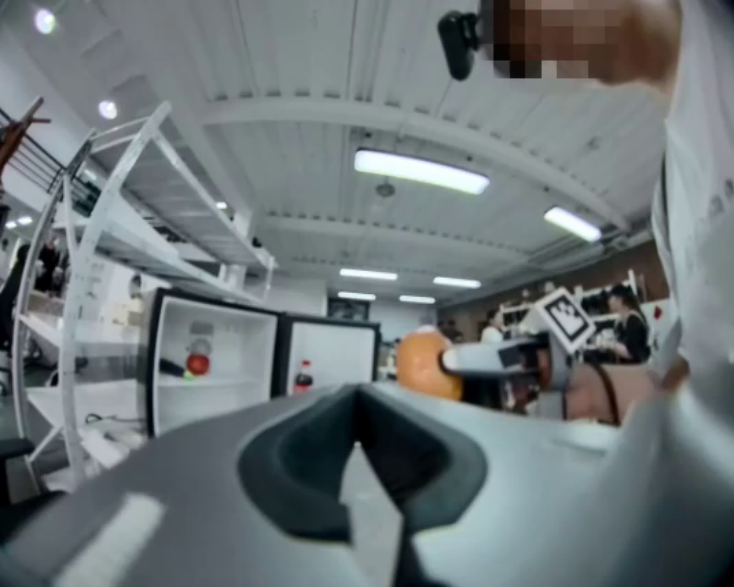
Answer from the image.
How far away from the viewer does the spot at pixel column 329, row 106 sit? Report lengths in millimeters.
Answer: ~1187 millimeters
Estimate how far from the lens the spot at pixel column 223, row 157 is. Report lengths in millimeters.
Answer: ~1538 millimeters
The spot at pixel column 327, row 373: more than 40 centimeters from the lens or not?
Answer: yes
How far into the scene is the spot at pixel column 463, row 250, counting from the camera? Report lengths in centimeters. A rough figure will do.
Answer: ~354 centimeters
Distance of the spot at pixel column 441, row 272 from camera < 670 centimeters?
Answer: yes
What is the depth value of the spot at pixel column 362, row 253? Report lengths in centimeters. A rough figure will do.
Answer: ~414 centimeters
